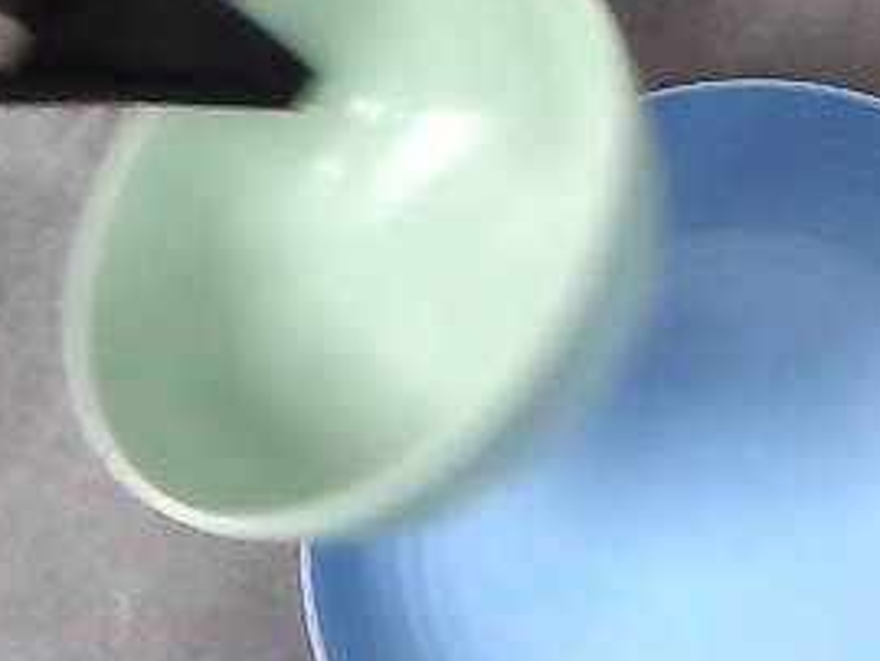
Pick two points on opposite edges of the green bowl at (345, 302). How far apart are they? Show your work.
Actual size ≈ 14.1 cm
Edges: (129, 485), (608, 6)
Size in pixels = sqrt((608 - 129)^2 + (485 - 6)^2) = 677 px
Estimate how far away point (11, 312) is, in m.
0.506
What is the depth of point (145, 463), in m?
0.316
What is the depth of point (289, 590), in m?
0.401
